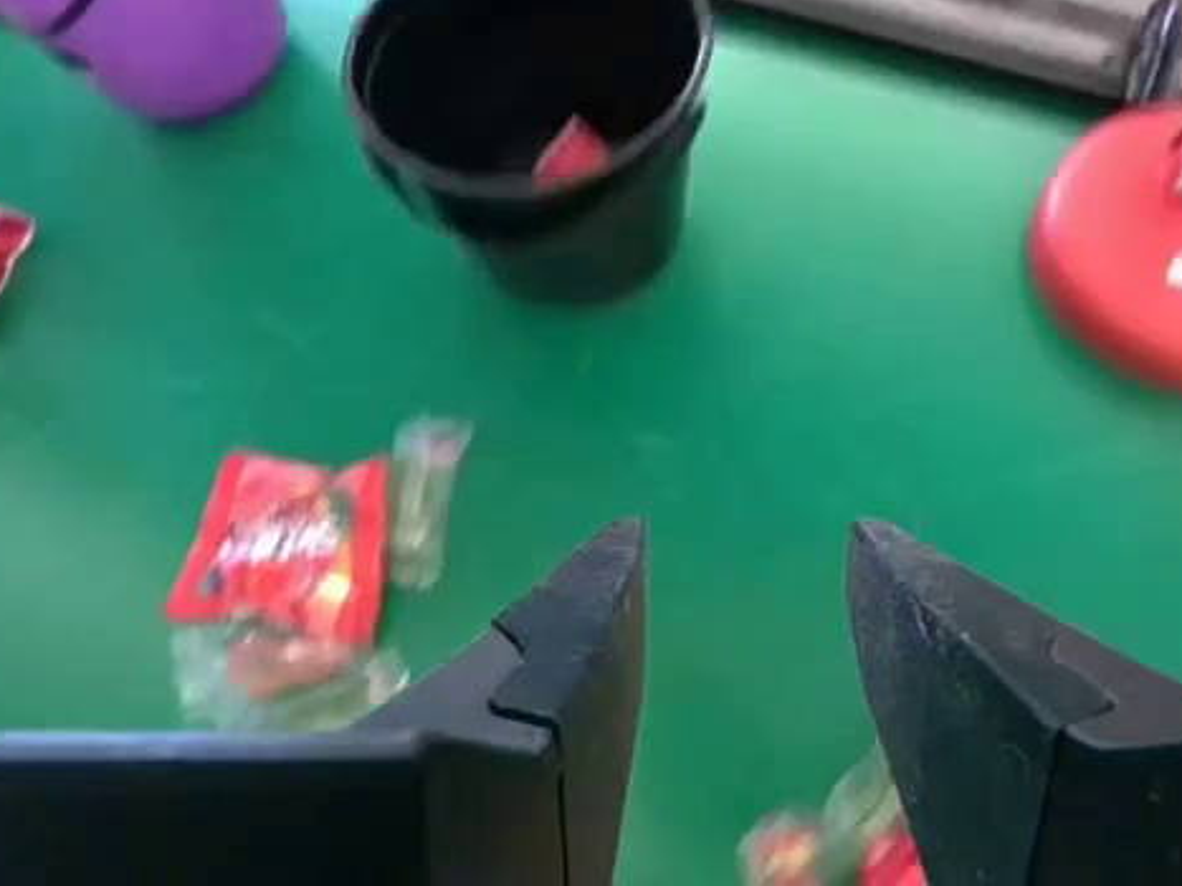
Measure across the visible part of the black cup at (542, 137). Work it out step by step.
Real span ~ 12.7 cm
Edge pixels: (360, 137), (694, 137)
Span in pixels = 694 - 360 = 334 px
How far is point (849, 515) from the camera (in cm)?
36.3
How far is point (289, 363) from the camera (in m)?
0.41
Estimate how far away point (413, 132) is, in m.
0.38
